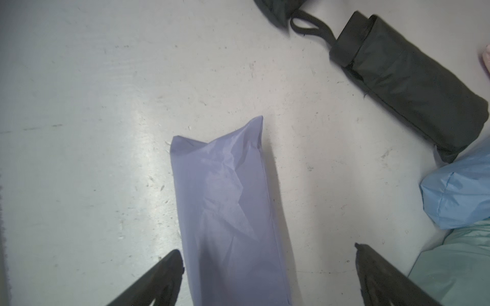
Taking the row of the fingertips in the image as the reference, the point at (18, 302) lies below it.
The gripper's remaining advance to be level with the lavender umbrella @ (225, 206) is 0.03 m.
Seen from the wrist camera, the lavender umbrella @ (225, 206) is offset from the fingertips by 0.02 m left.
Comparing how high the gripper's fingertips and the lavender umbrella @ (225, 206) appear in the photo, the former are lower.
